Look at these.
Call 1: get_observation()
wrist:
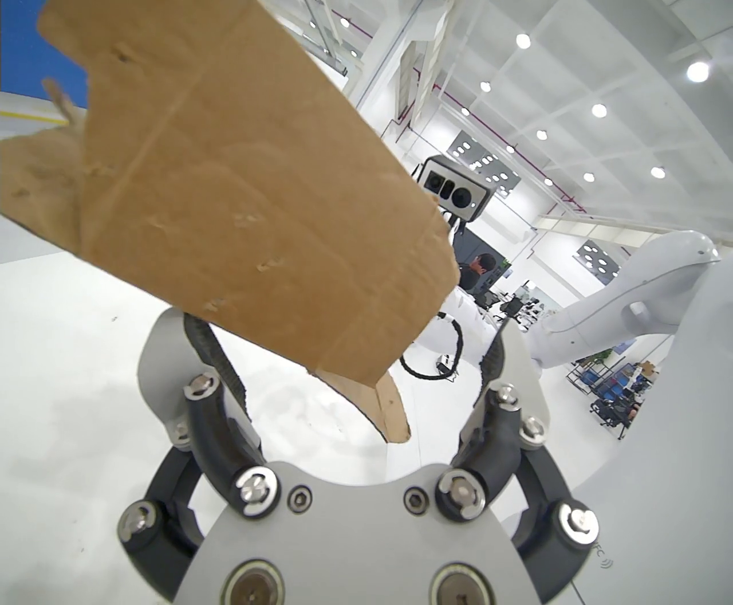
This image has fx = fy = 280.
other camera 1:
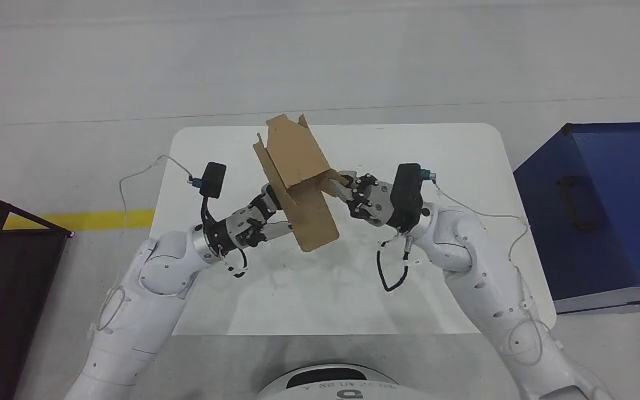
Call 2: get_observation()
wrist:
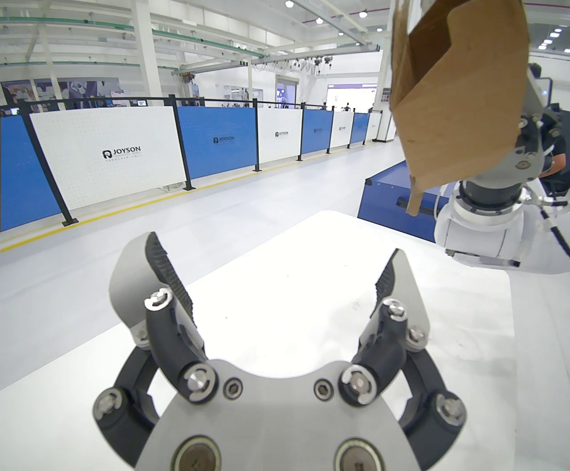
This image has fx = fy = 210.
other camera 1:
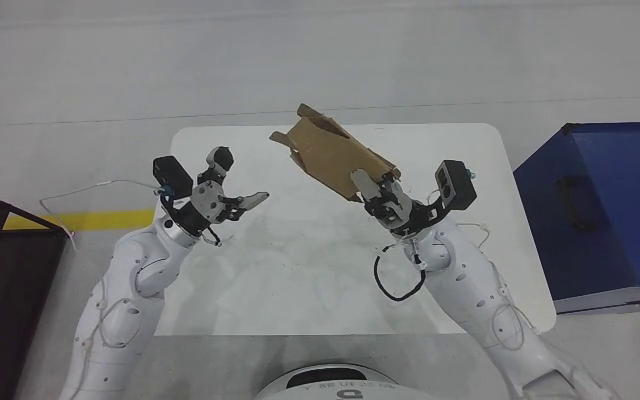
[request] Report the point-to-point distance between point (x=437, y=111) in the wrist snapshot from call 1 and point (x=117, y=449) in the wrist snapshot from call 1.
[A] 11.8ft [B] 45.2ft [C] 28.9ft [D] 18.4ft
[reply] [C] 28.9ft
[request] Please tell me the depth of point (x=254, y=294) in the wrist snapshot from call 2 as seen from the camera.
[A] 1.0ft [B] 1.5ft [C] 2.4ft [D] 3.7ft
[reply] [B] 1.5ft
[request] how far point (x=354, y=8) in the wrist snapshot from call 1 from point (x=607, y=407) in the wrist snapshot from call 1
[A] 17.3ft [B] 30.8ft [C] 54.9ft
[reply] [B] 30.8ft
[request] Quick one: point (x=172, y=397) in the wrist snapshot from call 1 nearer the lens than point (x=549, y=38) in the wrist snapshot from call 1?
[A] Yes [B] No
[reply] [A] Yes
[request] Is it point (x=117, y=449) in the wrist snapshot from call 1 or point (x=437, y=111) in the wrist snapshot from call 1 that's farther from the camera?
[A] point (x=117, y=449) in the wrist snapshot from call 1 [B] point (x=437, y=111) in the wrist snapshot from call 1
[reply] [B] point (x=437, y=111) in the wrist snapshot from call 1
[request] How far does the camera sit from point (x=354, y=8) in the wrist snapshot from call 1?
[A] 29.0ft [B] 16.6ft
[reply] [B] 16.6ft
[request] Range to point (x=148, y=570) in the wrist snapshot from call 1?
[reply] 0.2ft
